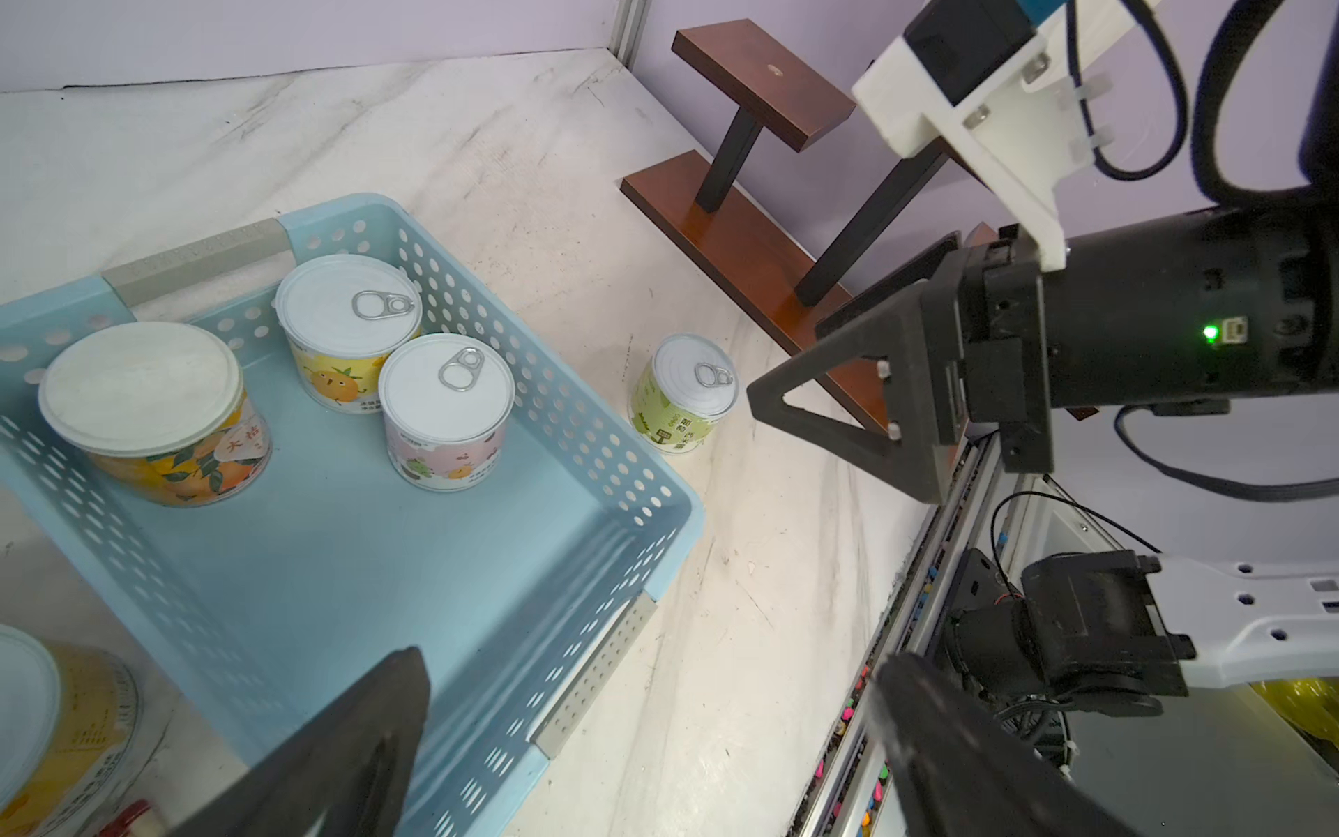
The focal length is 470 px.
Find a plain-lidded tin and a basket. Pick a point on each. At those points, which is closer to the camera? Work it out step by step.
Plain-lidded tin: at (685, 393), depth ≈ 35.8 cm
Basket: at (267, 591), depth ≈ 25.4 cm
Compare the depths: 25.4 < 35.8
Closer: basket
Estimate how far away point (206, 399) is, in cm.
22.2
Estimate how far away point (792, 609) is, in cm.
37.3
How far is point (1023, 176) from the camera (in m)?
0.159
